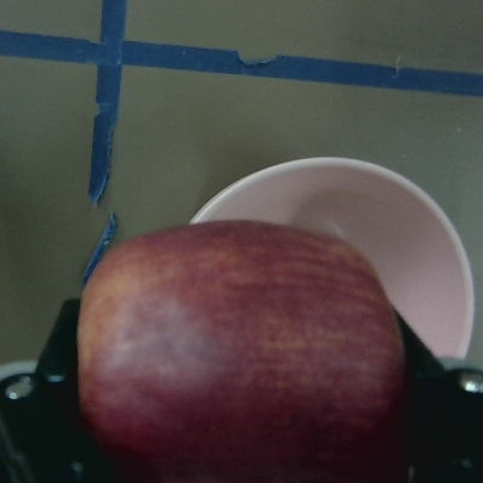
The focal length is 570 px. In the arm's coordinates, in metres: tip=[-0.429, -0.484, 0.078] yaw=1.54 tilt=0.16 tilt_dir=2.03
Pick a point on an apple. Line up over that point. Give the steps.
Apple: at (242, 358)
Where the gripper would land: (224, 327)
Error right in the picture: about -0.004 m
Error up in the picture: about 0.011 m, after correcting for the viewing angle (in raw pixels, the point is below the landing spot)
Picture right, in the arm's axes = (cos(yaw), sin(yaw)) = (cos(1.54), sin(1.54)) = (0.031, 1.000)
Picture up, in the arm's axes = (-sin(yaw), cos(yaw)) = (-1.000, 0.031)
Move = error right * picture right + error up * picture up = -0.004 * (0.031, 1.000) + 0.011 * (-1.000, 0.031) = (-0.011, -0.004) m
Target = tip + move = (-0.429, -0.484) + (-0.011, -0.004) = (-0.440, -0.488) m
Length of the move = sqrt((-0.011)^2 + (-0.004)^2) = 0.012 m
Lined up before the move (within 0.02 m)? 0.012 < 0.02, so yes
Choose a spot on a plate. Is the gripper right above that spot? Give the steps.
Plate: at (356, 200)
Where the gripper would land: (224, 327)
Error right in the picture: about 0.067 m
Error up in the picture: about 0.024 m
Picture right, in the arm's axes = (cos(yaw), sin(yaw)) = (cos(1.54), sin(1.54)) = (0.031, 1.000)
Picture up, in the arm's axes = (-sin(yaw), cos(yaw)) = (-1.000, 0.031)
Move = error right * picture right + error up * picture up = 0.067 * (0.031, 1.000) + 0.024 * (-1.000, 0.031) = (-0.022, 0.068) m
Target = tip + move = (-0.429, -0.484) + (-0.022, 0.068) = (-0.451, -0.416) m
Length of the move = sqrt((-0.022)^2 + 0.068^2) = 0.071 m
Lined up (within 0.02 m)? 0.071 >= 0.02, so no
